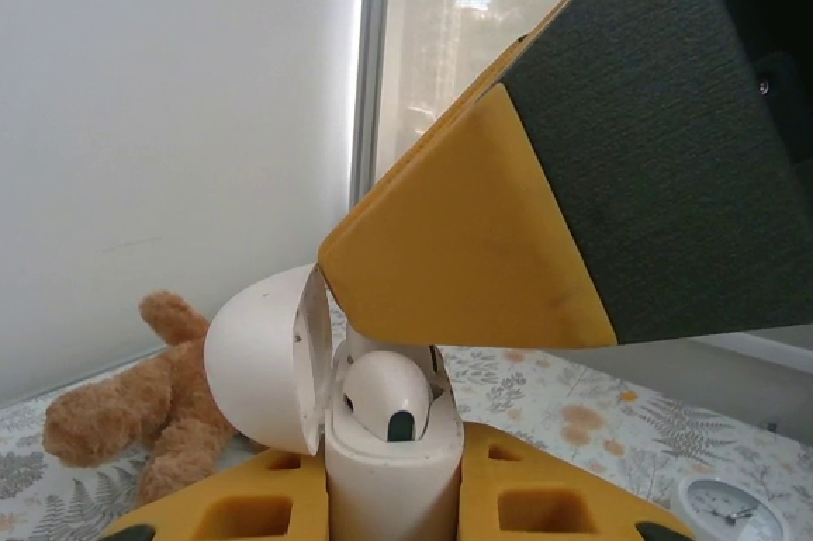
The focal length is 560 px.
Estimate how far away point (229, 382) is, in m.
0.078
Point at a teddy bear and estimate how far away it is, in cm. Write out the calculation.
Location: (156, 403)
Opposite edges: (115, 375), (215, 463)
Size in the image = sqrt((215 - 115)**2 + (463 - 375)**2) = 133 px
Real size ~ 10.8 cm
Distance = focal length * real size / size in the image = 560 * 10.8 / 133 = 45.5 cm
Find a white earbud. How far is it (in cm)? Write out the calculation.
Location: (384, 385)
Opposite edges: (344, 387), (429, 404)
Size in the image = sqrt((429 - 344)**2 + (404 - 387)**2) = 87 px
Real size ~ 1.3 cm
Distance = focal length * real size / size in the image = 560 * 1.3 / 87 = 8.4 cm
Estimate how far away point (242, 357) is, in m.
0.078
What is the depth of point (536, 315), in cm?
7.2
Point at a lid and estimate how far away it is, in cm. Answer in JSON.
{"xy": [269, 346], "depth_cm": 7.7}
